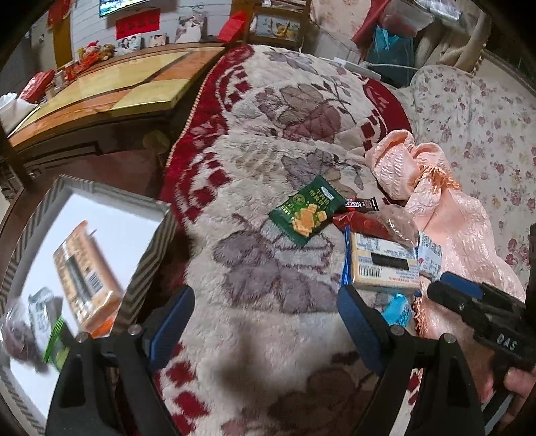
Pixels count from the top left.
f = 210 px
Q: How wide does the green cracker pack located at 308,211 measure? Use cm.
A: 5.2cm
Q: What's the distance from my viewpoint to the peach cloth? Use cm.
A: 27.5cm
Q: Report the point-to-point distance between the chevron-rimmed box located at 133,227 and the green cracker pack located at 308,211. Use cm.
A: 20.2cm
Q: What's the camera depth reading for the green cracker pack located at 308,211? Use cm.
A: 23.6cm
